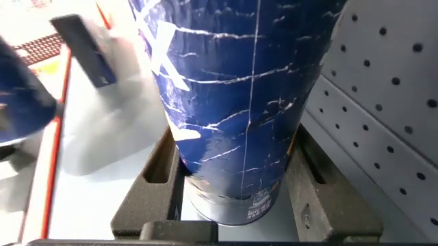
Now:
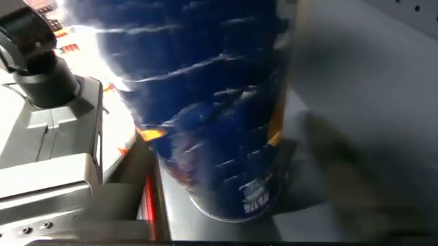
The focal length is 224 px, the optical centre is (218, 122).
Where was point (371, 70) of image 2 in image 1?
hidden
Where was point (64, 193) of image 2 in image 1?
out of view
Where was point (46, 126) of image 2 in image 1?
out of view
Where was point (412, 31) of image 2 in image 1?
hidden
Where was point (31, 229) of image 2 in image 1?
out of view
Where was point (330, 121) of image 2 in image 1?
hidden
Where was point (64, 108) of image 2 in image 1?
[1, 164]
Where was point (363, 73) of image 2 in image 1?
hidden
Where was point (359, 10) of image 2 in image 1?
hidden
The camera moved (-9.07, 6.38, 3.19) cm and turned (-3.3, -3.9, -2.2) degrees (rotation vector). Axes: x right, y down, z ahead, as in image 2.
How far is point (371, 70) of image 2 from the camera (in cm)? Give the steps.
Match in image 1: hidden, so can't triangulate
Estimated depth ~ 20.6 cm
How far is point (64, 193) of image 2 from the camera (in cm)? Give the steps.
Match in image 1: out of view, so can't triangulate
Estimated depth ~ 32.2 cm
